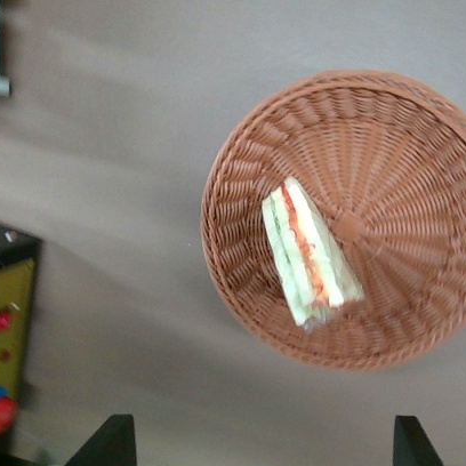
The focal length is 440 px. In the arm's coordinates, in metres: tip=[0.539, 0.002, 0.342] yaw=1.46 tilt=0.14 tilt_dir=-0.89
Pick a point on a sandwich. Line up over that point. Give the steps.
Sandwich: at (319, 282)
Going straight down, the gripper lands at: (312, 268)
Offset right in the picture ≈ 0.005 m
Offset up in the picture ≈ -0.010 m
Picture right, in the arm's axes = (cos(yaw), sin(yaw)) = (cos(1.46), sin(1.46)) = (0.111, 0.994)
Picture up, in the arm's axes = (-sin(yaw), cos(yaw)) = (-0.994, 0.111)
Move = offset right · picture right + offset up · picture up = 0.005 · (0.111, 0.994) + (-0.010) · (-0.994, 0.111) = (0.010, 0.004) m
Goal = tip + move = (0.539, 0.002) + (0.010, 0.004) = (0.549, 0.006) m
Length of the move = √(0.010² + 0.004²) = 0.011 m
Lined up before the move (within 0.02 m)? 0.011 < 0.02, so yes
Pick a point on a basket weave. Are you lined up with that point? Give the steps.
Basket weave: at (401, 174)
Going straight down, the gripper lands at: (312, 268)
Offset right in the picture ≈ 0.083 m
Offset up in the picture ≈ 0.078 m
Picture right, in the arm's axes = (cos(yaw), sin(yaw)) = (cos(1.46), sin(1.46)) = (0.111, 0.994)
Picture up, in the arm's axes = (-sin(yaw), cos(yaw)) = (-0.994, 0.111)
Move = offset right · picture right + offset up · picture up = 0.083 · (0.111, 0.994) + 0.078 · (-0.994, 0.111) = (-0.068, 0.091) m
Goal = tip + move = (0.539, 0.002) + (-0.068, 0.091) = (0.471, 0.093) m
Length of the move = √((-0.068)² + 0.091²) = 0.114 m
Lined up (within 0.02 m)? 0.114 ≥ 0.02, so no
